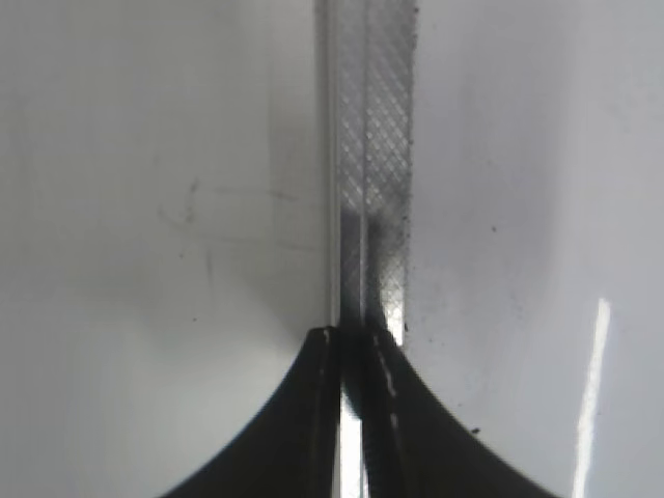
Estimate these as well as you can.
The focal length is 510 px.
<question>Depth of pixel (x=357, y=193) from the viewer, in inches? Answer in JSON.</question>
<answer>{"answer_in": 4.3}</answer>
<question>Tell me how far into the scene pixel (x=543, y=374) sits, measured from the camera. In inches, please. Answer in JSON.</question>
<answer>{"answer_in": 5.3}</answer>
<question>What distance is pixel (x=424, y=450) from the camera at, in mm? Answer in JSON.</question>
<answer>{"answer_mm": 71}</answer>
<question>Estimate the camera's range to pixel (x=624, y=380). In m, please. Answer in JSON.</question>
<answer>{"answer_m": 0.139}</answer>
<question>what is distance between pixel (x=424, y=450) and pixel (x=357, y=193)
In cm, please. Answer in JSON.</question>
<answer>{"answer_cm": 5.5}</answer>
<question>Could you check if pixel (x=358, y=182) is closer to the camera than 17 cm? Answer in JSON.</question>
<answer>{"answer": true}</answer>
